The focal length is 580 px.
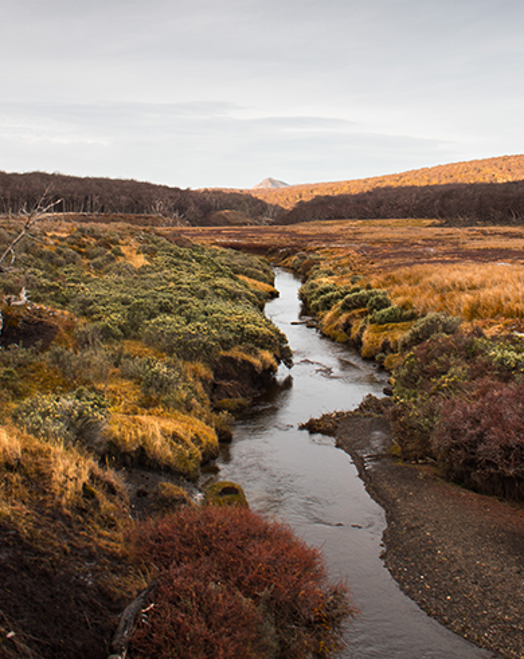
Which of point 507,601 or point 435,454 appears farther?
point 435,454

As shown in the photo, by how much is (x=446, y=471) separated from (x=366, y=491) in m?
1.79

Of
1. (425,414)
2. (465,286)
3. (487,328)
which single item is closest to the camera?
(425,414)

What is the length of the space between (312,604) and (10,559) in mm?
3377

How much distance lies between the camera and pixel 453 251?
4888 cm

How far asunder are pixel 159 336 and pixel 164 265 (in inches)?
704

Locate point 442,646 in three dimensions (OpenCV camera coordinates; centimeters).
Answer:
(241, 420, 780)

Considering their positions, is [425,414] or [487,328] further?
[487,328]

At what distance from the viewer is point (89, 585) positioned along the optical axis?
254 inches

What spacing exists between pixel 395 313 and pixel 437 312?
9.35ft

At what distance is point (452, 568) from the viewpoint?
9345 millimetres

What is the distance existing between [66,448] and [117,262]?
24546 millimetres

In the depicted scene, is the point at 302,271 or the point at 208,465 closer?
the point at 208,465

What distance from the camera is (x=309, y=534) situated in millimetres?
10635

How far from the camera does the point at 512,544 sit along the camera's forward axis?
9745 millimetres

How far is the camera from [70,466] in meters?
8.64

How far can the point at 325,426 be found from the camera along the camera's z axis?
1574 centimetres

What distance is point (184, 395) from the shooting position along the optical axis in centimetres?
1491

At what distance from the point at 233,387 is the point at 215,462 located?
5.17m

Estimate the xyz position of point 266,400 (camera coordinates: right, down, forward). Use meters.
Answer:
(0.16, 2.26, 18.59)

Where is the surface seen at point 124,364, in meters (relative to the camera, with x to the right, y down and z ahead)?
(-3.62, 0.91, 15.50)

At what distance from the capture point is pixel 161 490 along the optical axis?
1014cm

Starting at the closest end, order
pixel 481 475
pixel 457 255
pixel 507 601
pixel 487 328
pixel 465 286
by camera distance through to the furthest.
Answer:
pixel 507 601
pixel 481 475
pixel 487 328
pixel 465 286
pixel 457 255
